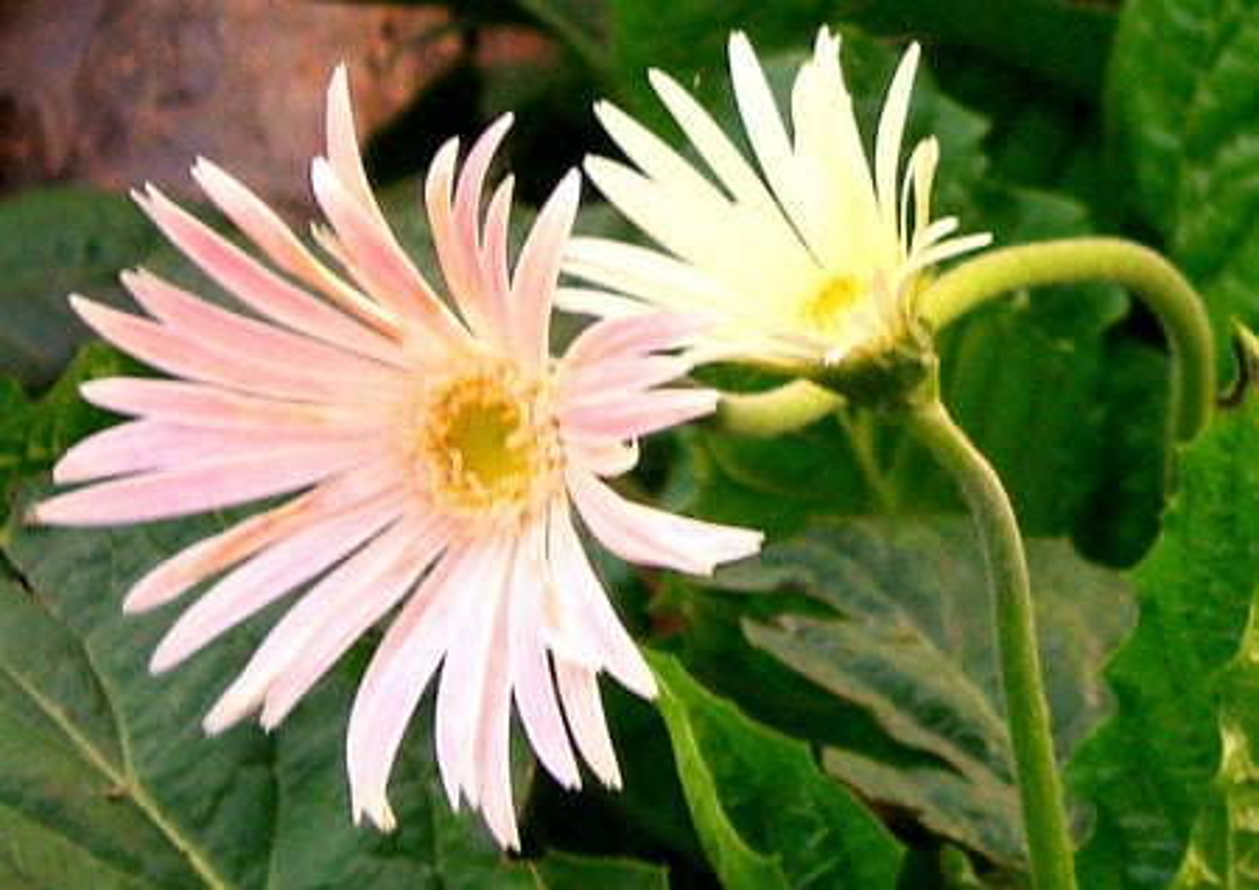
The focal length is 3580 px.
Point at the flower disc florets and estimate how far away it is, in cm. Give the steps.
Location: (488, 443)
Edges: (474, 359), (502, 527)
Size in the image = sqrt((502 - 474)**2 + (527 - 359)**2) = 170 px
Actual size ~ 2.1 cm
Distance from the camera = focal length * actual size / size in the image = 3580 * 2.1 / 170 = 44.2 cm
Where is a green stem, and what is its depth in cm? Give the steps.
Location: (1098, 267)
Edges: (975, 258), (1212, 348)
Size in the image = sqrt((1212 - 975)**2 + (348 - 258)**2) = 254 px
Actual size ~ 3.4 cm
Distance from the camera = focal length * actual size / size in the image = 3580 * 3.4 / 254 = 47.9 cm
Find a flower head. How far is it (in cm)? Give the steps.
Location: (393, 468)
Edges: (152, 188), (616, 782)
Size in the image = sqrt((616 - 152)**2 + (782 - 188)**2) = 754 px
Actual size ~ 9.1 cm
Distance from the camera = focal length * actual size / size in the image = 3580 * 9.1 / 754 = 43.2 cm
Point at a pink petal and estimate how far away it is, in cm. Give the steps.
Location: (197, 488)
Edges: (34, 516), (370, 454)
Size in the image = sqrt((370 - 34)**2 + (516 - 454)**2) = 342 px
Actual size ~ 4.1 cm
Distance from the camera = focal length * actual size / size in the image = 3580 * 4.1 / 342 = 42.9 cm
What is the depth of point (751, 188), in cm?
44.7
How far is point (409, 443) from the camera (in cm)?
45.3
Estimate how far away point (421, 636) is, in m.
0.437
